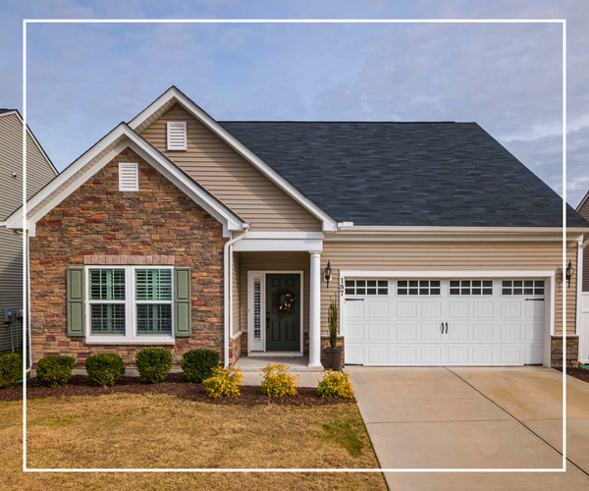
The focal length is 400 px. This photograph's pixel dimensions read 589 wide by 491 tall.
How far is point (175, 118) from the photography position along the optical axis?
31.9 ft

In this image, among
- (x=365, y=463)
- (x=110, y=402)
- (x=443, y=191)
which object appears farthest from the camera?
(x=443, y=191)

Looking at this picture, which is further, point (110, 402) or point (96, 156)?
point (96, 156)

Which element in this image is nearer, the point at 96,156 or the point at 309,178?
the point at 96,156

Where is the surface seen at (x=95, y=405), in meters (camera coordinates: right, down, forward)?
(-3.45, 2.77, 7.00)

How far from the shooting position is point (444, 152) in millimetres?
12227

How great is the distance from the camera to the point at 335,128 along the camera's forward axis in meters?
13.5

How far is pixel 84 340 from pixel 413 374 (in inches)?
287

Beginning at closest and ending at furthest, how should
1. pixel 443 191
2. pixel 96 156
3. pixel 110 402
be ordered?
pixel 110 402, pixel 96 156, pixel 443 191

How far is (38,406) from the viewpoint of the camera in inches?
276

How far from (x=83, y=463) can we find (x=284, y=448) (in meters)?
2.49

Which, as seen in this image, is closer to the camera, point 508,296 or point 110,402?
point 110,402

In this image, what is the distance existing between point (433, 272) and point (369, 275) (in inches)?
61.1

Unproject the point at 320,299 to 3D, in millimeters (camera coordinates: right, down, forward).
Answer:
(618, 1271, 9570)

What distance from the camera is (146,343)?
8727 mm

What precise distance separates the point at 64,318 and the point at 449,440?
7.89 m

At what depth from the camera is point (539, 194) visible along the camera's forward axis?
10688 millimetres

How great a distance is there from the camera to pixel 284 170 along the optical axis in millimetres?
11477

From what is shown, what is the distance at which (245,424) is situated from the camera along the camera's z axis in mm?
6121

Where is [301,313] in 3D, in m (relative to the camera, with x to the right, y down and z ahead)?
(0.19, 1.80, 10.63)

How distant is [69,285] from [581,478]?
30.5 feet

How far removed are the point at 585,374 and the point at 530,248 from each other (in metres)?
3.05

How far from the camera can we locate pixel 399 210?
9961mm
